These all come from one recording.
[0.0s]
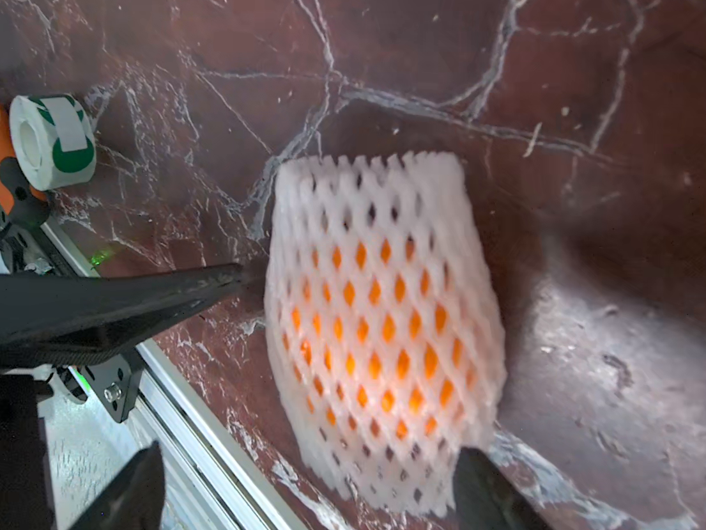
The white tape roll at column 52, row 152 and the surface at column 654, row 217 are 27.8 cm apart.
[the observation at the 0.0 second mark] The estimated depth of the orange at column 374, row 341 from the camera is 11.8 cm.
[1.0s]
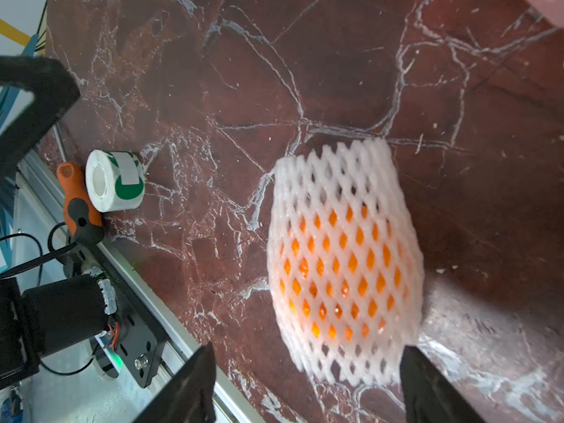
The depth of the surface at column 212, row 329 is 24.0 cm.
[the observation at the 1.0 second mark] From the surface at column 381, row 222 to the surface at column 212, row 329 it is 18.6 cm.
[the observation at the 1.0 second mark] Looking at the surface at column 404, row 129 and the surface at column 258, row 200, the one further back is the surface at column 258, row 200.
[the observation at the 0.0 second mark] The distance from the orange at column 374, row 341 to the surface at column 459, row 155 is 6.1 cm.
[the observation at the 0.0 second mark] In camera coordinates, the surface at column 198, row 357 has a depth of 25.4 cm.
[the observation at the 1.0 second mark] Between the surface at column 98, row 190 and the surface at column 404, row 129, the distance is 27.3 cm.
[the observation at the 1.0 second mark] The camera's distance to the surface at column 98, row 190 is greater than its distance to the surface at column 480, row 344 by 14.9 cm.
